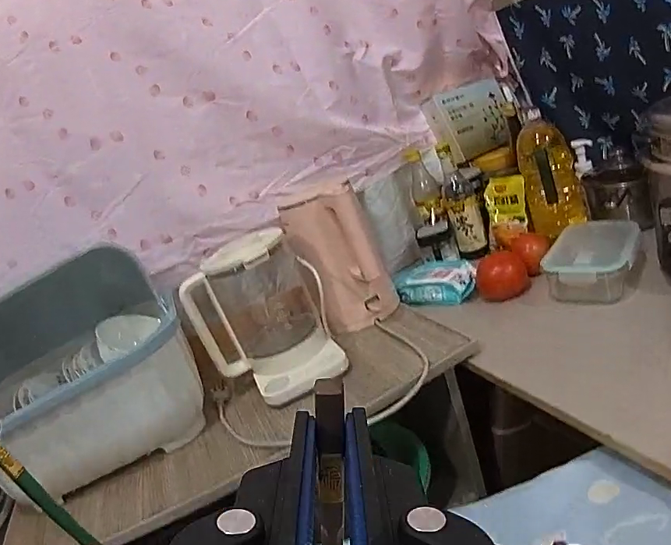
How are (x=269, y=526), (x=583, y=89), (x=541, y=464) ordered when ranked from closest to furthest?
(x=269, y=526), (x=541, y=464), (x=583, y=89)

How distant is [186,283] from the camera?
0.69 metres

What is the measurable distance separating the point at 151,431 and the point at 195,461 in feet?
0.26

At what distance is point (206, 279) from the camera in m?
0.69

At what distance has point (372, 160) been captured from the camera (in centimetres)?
101.3

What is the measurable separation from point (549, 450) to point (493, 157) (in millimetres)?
635

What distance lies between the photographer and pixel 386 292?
83.1 centimetres

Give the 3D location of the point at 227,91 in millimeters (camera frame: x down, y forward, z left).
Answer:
(-340, 846, 199)

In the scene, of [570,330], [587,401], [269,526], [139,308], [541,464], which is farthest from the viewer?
[541,464]

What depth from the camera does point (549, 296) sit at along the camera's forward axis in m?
0.74

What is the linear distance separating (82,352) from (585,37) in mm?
1153

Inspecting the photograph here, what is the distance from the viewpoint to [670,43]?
659mm

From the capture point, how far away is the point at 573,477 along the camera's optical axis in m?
0.44

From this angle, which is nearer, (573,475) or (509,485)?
(573,475)

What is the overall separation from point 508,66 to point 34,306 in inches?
45.88

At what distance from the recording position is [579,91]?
955 mm

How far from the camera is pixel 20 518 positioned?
59.8 centimetres

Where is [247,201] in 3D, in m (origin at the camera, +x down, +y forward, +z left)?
(-0.136, 0.905, 0.166)

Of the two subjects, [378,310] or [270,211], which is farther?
[270,211]

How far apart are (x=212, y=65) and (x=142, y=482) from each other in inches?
28.38

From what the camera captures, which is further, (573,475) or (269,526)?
(573,475)

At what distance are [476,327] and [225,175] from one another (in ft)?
1.72

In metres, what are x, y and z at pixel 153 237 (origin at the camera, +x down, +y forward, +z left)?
(-0.068, 0.842, 0.333)
